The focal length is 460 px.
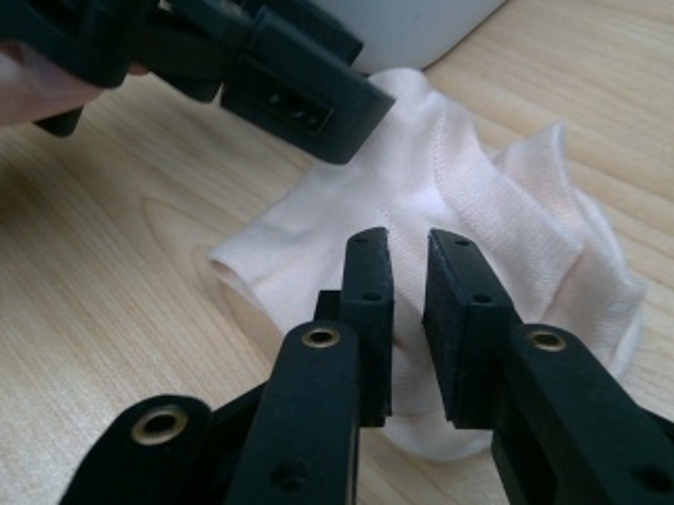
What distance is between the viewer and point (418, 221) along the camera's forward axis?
120 mm

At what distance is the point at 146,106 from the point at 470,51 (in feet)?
0.455

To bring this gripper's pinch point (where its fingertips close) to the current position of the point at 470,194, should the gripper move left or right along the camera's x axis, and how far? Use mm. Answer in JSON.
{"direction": "right", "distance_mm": 18}

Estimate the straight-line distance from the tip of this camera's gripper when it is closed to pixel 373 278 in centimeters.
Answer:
3.5

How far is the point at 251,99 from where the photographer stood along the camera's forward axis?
107mm

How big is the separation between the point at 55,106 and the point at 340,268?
0.255ft

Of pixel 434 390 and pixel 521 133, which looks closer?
pixel 434 390

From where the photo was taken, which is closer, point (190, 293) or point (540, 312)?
point (540, 312)

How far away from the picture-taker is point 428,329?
3.61 inches

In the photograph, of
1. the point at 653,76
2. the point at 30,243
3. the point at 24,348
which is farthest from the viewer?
the point at 653,76

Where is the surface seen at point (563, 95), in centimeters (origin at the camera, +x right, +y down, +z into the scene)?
(9.1, -6.3, 17.6)

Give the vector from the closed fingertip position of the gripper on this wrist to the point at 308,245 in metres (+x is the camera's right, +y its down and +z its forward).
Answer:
(-0.024, -0.008, 0.014)

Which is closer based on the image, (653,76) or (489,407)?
(489,407)

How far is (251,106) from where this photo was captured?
0.356ft

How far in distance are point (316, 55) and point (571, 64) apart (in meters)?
0.138

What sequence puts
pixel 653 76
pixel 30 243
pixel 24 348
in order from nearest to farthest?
pixel 24 348, pixel 30 243, pixel 653 76

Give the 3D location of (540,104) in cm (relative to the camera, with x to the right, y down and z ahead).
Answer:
(8.0, -5.8, 17.4)

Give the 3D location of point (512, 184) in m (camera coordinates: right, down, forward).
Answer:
(0.044, -0.017, 0.111)

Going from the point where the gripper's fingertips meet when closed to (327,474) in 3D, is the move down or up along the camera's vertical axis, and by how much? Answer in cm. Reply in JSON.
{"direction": "down", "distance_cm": 1.6}

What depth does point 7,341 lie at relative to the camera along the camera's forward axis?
0.452ft

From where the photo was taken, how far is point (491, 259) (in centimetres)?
10.9

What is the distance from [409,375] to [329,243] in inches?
1.70

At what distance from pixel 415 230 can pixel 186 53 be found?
6.6 cm

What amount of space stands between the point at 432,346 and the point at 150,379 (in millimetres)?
81

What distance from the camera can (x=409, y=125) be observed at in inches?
4.87

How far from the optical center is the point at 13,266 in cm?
15.3

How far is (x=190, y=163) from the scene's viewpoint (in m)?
0.171
